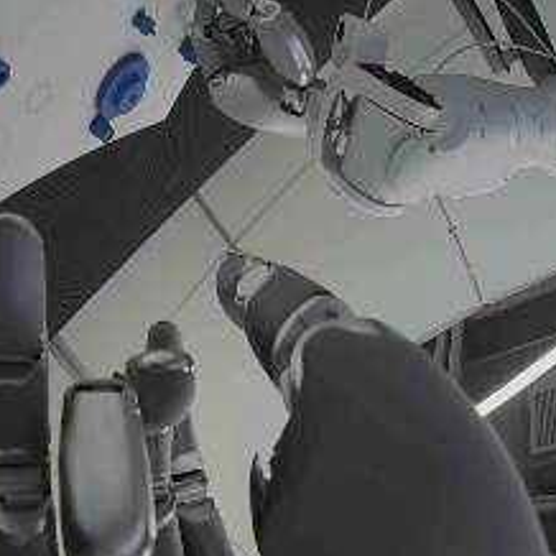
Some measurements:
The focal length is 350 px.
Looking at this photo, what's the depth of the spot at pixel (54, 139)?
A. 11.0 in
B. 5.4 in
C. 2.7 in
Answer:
A
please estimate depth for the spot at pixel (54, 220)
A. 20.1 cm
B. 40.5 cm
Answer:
B
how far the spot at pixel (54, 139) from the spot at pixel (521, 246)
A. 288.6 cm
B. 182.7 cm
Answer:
B
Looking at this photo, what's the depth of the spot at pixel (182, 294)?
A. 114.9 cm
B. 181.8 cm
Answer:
B
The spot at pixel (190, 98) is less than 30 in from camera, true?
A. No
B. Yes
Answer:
B
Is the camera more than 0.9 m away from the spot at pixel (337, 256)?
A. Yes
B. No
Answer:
A
